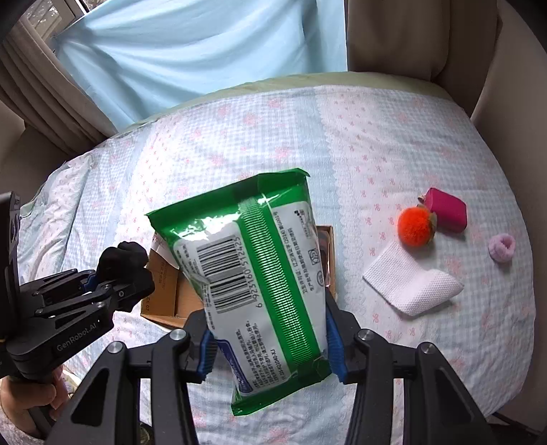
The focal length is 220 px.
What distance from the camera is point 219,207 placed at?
0.309 feet

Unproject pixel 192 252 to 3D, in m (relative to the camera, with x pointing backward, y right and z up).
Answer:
(-0.086, -0.033, -0.012)

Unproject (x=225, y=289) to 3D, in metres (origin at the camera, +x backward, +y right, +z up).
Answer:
(-0.084, -0.019, -0.027)

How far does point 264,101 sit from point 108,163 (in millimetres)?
655

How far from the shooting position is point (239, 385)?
8.0 centimetres

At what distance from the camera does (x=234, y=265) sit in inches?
3.42

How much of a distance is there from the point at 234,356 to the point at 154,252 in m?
0.346

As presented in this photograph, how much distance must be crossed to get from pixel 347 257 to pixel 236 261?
33.7 centimetres

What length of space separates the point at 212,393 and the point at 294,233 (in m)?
0.404

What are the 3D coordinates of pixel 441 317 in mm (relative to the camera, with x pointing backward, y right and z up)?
(-289, 314, -169)

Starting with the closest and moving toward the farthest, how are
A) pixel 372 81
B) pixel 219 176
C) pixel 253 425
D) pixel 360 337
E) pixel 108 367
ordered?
1. pixel 108 367
2. pixel 360 337
3. pixel 253 425
4. pixel 219 176
5. pixel 372 81

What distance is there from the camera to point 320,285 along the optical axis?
9.2cm

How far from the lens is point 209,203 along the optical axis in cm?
9.4

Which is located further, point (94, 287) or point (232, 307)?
point (94, 287)

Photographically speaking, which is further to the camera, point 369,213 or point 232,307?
point 369,213

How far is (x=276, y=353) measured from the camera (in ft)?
0.272

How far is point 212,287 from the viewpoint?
8.4cm

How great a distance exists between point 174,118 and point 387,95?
71.1 centimetres

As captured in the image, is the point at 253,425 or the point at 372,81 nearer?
the point at 253,425

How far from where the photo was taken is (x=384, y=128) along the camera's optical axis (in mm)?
477

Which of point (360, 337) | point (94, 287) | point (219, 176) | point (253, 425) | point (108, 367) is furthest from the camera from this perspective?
point (219, 176)

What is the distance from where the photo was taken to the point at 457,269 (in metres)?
0.316

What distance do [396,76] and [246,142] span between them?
60.9 cm
